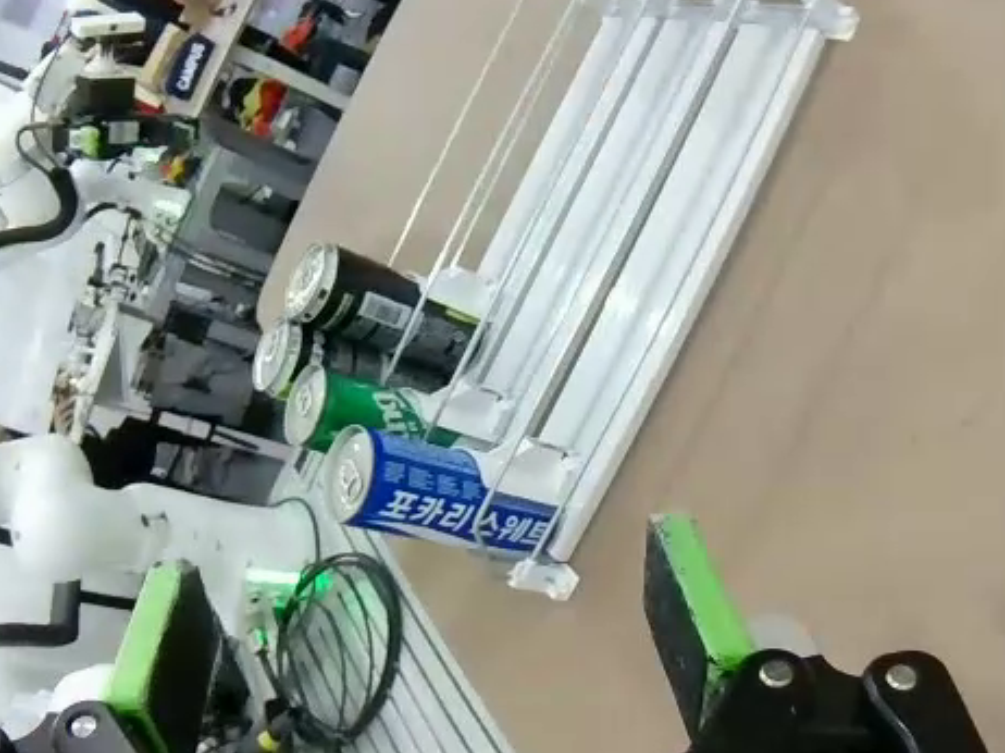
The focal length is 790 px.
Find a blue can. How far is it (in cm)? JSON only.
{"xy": [390, 484], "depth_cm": 38.3}
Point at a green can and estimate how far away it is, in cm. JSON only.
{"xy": [329, 403], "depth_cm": 45.1}
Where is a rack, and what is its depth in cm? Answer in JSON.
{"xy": [677, 77], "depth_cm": 49.1}
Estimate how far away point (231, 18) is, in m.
2.12
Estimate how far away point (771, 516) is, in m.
0.35
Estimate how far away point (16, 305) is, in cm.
230.7
